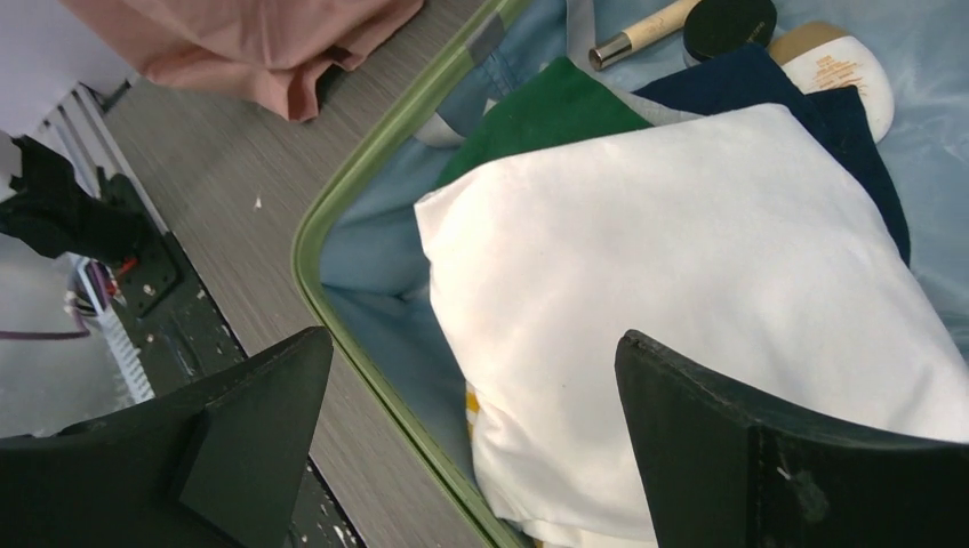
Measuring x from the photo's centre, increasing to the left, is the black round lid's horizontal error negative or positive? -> Negative
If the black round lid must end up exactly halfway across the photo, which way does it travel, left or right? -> Left
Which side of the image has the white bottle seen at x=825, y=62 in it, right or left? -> Right
